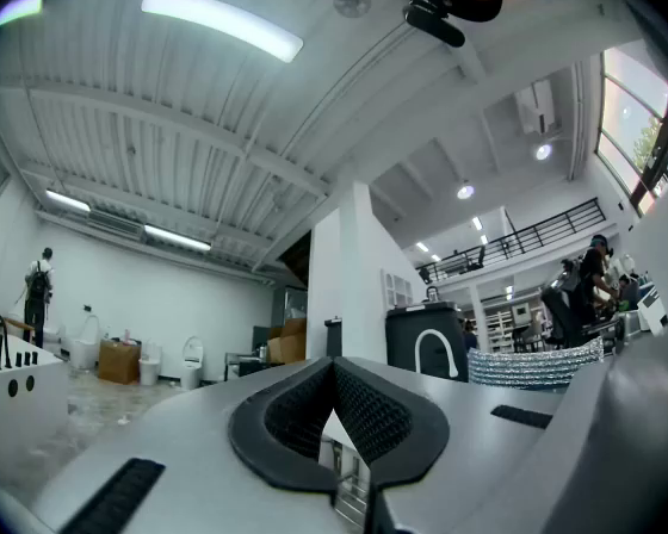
**What's the camera's distance to the spot at 203,285, in metres?**
3.45 m

**dist the spot at 302,146 to the spot at 236,126, in metres?**
0.71 m

**Out of the spot at 236,126 and the spot at 234,180, which is closer in?**
the spot at 236,126

**closer one? the spot at 302,146 / the spot at 325,254**
the spot at 302,146

**So how far away from us is the spot at 305,321 in this picture, in metres?**
2.11 m

**Depth of the spot at 251,199 from the viewer, in metres?**
2.39 m

